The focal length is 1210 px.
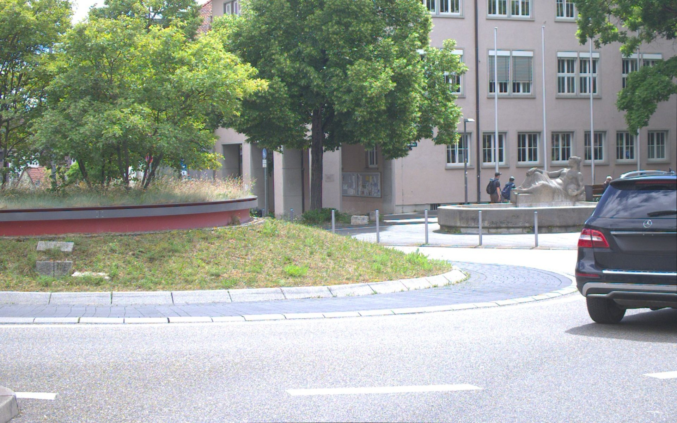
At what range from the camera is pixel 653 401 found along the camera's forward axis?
8.94 metres

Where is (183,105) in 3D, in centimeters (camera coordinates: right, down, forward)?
(-243, -161, 1923)

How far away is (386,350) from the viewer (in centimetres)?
1152

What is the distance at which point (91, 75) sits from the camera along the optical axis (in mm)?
18533

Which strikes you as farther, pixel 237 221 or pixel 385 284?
pixel 237 221

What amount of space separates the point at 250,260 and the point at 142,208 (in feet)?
6.18

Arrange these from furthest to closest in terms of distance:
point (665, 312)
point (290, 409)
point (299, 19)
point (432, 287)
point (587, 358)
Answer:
1. point (299, 19)
2. point (432, 287)
3. point (665, 312)
4. point (587, 358)
5. point (290, 409)

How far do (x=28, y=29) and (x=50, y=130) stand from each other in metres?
1.97

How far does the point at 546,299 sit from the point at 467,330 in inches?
162

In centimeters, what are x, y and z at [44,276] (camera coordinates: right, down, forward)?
(-402, 94, 1663)

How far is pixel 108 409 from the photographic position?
8339mm

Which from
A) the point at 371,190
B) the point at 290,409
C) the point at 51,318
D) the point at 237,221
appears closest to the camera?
the point at 290,409

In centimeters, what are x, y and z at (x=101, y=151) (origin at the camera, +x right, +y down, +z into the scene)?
(-361, -85, 1856)

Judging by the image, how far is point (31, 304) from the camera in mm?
15532

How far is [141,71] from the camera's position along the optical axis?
19168mm

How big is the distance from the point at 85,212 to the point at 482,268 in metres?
9.72

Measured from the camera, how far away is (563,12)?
187ft

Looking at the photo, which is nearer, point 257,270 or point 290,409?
point 290,409

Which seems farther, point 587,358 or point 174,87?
point 174,87

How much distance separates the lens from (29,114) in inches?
770

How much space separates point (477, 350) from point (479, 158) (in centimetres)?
3925

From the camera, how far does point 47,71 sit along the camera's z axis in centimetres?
1971

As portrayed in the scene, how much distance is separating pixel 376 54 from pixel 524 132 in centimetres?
1598
